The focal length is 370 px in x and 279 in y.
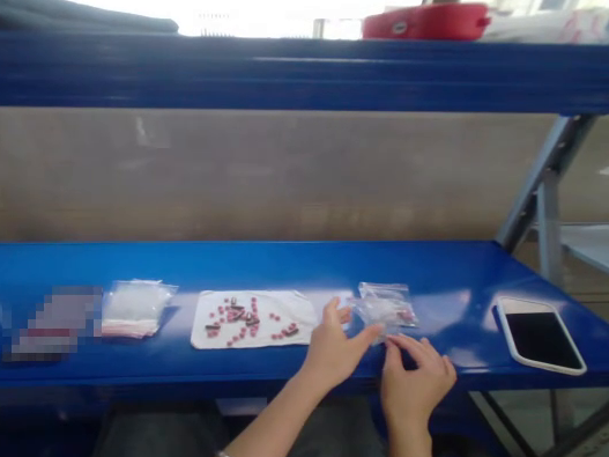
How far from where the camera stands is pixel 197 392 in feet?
1.790

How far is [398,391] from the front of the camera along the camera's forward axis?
38.6 cm

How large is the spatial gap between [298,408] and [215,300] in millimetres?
261

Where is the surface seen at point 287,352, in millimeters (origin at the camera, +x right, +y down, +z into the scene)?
(-23, 213, 471)

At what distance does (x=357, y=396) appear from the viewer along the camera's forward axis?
57.7 cm

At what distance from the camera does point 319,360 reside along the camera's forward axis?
373 millimetres

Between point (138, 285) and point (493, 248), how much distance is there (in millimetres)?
737

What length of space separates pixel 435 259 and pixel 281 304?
16.74 inches

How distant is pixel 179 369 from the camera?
43.9cm

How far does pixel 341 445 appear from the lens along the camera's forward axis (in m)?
0.454

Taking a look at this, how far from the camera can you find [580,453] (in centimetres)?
64.8

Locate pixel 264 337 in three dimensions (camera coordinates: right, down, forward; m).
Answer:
(-0.054, 0.192, 0.480)

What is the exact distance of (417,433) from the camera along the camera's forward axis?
1.177 feet

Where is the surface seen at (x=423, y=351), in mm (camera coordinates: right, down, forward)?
(134, 189, 436)

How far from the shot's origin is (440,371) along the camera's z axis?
1.363 feet

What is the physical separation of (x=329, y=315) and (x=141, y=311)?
26.3 cm
